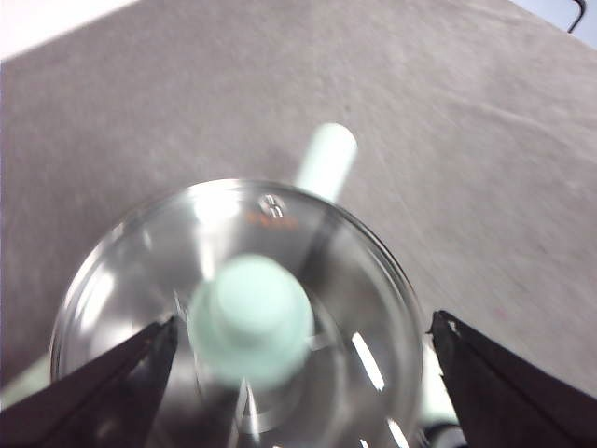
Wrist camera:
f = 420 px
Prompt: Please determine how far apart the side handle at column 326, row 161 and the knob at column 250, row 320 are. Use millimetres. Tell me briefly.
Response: The distance is about 146 millimeters.

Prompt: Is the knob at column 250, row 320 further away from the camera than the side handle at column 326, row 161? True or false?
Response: False.

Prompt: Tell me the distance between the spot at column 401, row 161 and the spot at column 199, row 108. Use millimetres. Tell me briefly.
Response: Roughly 217 millimeters.

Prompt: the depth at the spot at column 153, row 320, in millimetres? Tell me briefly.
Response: It's about 219 millimeters away.

